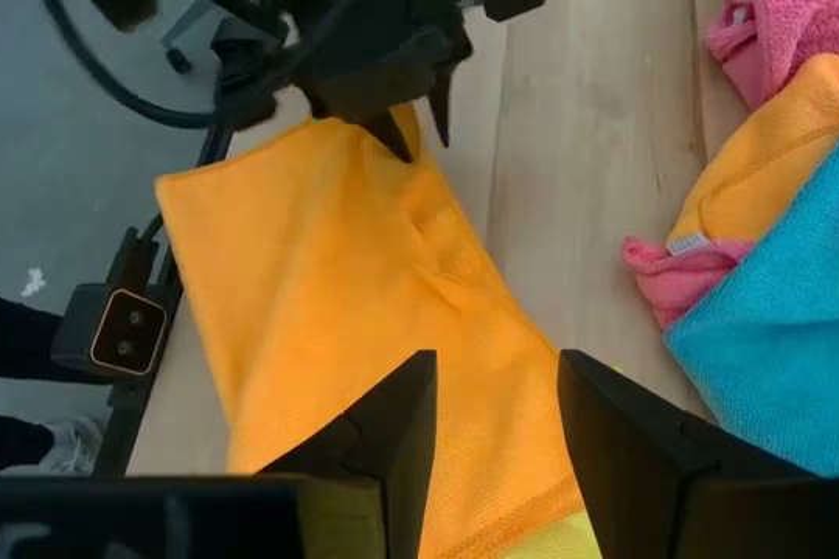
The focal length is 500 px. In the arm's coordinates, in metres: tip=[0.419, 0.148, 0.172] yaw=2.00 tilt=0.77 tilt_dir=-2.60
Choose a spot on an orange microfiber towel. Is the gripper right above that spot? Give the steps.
Orange microfiber towel: at (342, 278)
Going straight down, the gripper lands at: (512, 443)
Gap right in the picture ~ -0.100 m
Gap up in the picture ~ 0.097 m
Picture right, in the arm's axes = (cos(yaw), sin(yaw)) = (cos(2.00), sin(2.00)) = (-0.416, 0.909)
Picture up, in the arm's axes = (-sin(yaw), cos(yaw)) = (-0.909, -0.416)
Move = gap right * picture right + gap up * picture up = -0.100 * (-0.416, 0.909) + 0.097 * (-0.909, -0.416) = (-0.047, -0.131) m
New position = tip + move = (0.419, 0.148) + (-0.047, -0.131) = (0.372, 0.017) m
Distance to move = sqrt((-0.047)**2 + (-0.131)**2) = 0.139 m
Lined up (within 0.02 m)? 0.139 >= 0.02, so no
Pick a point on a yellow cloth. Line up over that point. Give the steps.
Yellow cloth: at (777, 148)
Going straight down, the gripper lands at: (512, 443)
Gap right in the picture ~ 0.159 m
Gap up in the picture ~ 0.157 m
Picture right, in the arm's axes = (cos(yaw), sin(yaw)) = (cos(2.00), sin(2.00)) = (-0.416, 0.909)
Picture up, in the arm's axes = (-sin(yaw), cos(yaw)) = (-0.909, -0.416)
Move = gap right * picture right + gap up * picture up = 0.159 * (-0.416, 0.909) + 0.157 * (-0.909, -0.416) = (-0.209, 0.079) m
New position = tip + move = (0.419, 0.148) + (-0.209, 0.079) = (0.210, 0.227) m
Distance to move = sqrt((-0.209)**2 + 0.079**2) = 0.223 m
Already lined up (within 0.02 m)? 0.223 >= 0.02, so no
